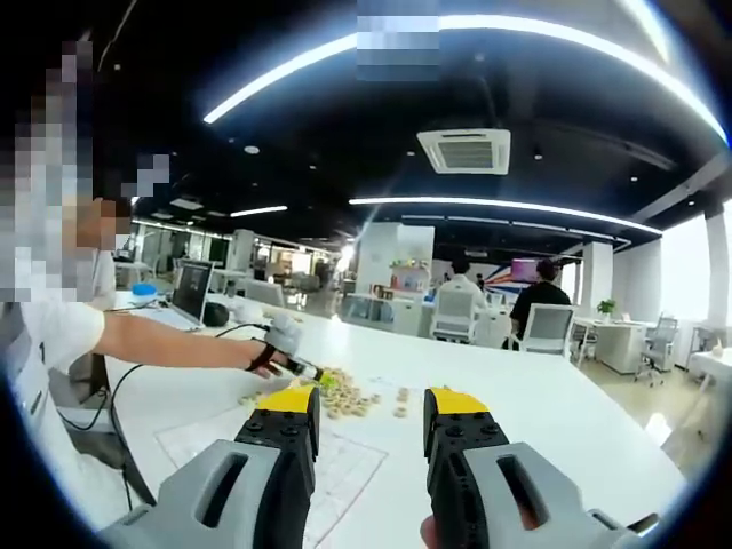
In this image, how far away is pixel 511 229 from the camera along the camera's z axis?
16.823 ft

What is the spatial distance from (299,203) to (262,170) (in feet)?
4.335

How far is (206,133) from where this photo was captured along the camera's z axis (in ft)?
7.614

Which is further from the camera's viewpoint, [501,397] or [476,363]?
[476,363]

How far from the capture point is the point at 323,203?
15.601 feet

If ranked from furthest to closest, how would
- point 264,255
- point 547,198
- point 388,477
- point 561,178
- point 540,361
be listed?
point 264,255 → point 547,198 → point 561,178 → point 540,361 → point 388,477

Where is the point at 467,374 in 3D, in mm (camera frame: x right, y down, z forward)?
(309, 307, 685)

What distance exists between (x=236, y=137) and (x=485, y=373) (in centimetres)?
374.0

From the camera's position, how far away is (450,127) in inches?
83.30

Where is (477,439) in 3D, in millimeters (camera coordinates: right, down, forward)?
(36, 55, 62)

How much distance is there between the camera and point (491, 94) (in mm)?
1623

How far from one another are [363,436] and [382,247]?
15.269ft

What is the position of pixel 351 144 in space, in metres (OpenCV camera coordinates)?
(-0.260, -1.826, 2.888)

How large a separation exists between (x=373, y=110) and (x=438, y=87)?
0.794 metres

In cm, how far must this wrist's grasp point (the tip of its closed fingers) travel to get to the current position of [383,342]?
93.4

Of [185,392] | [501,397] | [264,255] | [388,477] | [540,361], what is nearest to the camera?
[388,477]

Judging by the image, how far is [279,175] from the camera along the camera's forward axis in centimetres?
369.4

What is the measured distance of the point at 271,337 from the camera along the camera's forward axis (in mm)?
456

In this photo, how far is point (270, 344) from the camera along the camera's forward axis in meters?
0.453

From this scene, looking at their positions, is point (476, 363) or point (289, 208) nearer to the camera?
point (476, 363)

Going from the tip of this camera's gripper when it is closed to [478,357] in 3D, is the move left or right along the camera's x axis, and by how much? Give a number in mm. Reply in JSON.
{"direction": "right", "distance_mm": 432}

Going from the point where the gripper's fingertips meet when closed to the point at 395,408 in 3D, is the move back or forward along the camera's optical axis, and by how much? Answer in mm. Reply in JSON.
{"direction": "forward", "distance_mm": 334}

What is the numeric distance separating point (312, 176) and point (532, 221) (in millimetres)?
4778

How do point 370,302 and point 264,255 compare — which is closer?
point 370,302

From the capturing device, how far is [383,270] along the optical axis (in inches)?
191.19

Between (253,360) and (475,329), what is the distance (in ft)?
10.118

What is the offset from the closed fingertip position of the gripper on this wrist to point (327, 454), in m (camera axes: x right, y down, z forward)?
(-0.077, 0.212, 0.162)
